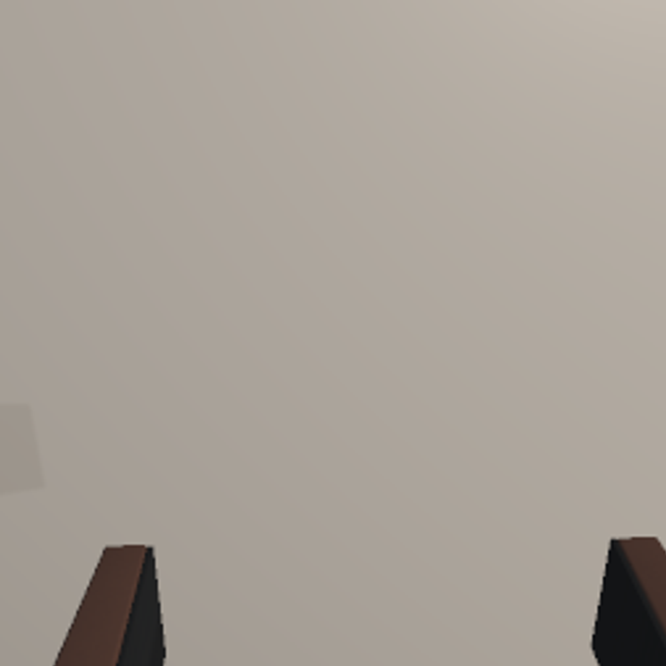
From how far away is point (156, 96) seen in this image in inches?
6.38

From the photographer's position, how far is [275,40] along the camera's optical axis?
156 millimetres

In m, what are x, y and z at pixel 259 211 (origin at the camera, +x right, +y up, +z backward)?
(-0.016, 0.026, -0.172)

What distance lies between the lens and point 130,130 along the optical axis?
16.5 centimetres

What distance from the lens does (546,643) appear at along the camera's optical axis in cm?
22.4

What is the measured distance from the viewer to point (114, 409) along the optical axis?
19.6 centimetres

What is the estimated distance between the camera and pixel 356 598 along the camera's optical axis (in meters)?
0.219

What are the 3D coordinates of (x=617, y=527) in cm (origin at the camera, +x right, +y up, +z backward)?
(7.1, -4.9, -20.5)

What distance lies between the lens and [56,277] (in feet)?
0.593

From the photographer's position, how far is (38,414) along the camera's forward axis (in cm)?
19.7

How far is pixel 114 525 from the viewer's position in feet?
0.694
